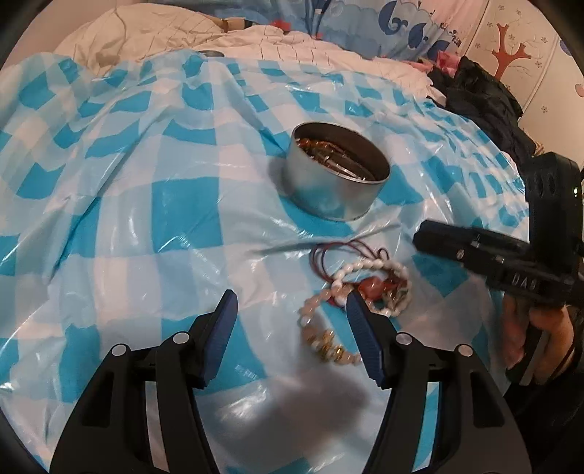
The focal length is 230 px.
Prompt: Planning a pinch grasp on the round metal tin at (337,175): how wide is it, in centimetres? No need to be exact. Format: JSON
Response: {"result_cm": 9}

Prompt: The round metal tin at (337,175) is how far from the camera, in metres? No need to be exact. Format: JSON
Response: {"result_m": 0.16}

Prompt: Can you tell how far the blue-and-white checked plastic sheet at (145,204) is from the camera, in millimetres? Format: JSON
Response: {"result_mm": 150}

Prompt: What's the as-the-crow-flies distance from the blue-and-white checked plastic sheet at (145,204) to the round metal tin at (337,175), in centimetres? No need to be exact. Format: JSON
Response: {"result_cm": 15}

